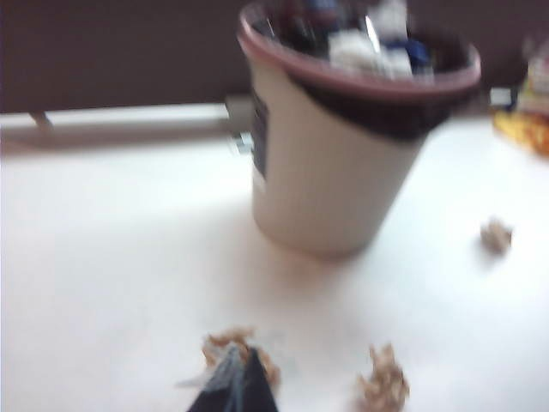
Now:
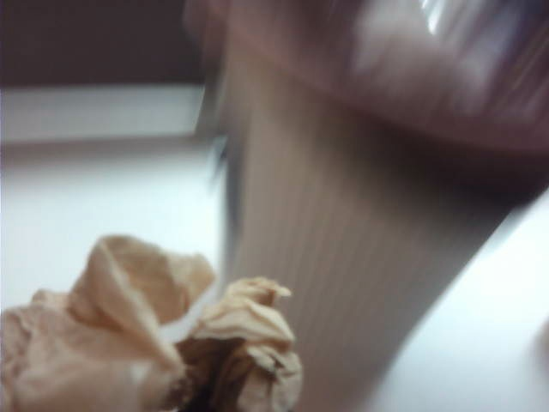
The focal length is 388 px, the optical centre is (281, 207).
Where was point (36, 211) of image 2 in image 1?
[124, 182]
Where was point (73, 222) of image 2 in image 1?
[149, 189]
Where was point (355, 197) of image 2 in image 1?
[325, 144]
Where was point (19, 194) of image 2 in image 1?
[111, 172]
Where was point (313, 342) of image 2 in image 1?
[310, 248]
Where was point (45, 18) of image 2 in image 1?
[123, 53]
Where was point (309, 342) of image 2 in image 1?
[308, 249]
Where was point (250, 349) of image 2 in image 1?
moved
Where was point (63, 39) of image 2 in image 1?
[134, 67]
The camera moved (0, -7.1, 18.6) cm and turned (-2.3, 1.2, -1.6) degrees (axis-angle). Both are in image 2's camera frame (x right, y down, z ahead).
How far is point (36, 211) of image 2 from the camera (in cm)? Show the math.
In image 1: (124, 182)
Lens distortion: small
Without the rotation = (124, 182) rotated by (2.3, -1.2, 1.6) degrees = (115, 161)
Disparity in x = 115 − 36 = 79 px
Pixels from centre = 115 − 281 = -166 px
Depth = (focal length × move right − pixels from centre × move ahead) / disparity = (388 × 0 − (-166) × 18.6) / 79 = (0 − (-3087.6)) / 79 = 3087.6 / 79 = 39.1 cm
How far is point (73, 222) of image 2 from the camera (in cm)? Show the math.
In image 1: (149, 189)
Lens distortion: small
Without the rotation = (149, 189) rotated by (2.3, -1.2, 1.6) degrees = (140, 169)
Disparity in x = 140 − 73 = 67 px
Pixels from centre = 140 − 281 = -141 px
Depth = (focal length × move right − pixels from centre × move ahead) / disparity = (388 × 0 − (-141) × 18.6) / 67 = (0 − (-2622.6)) / 67 = 2622.6 / 67 = 39.1 cm
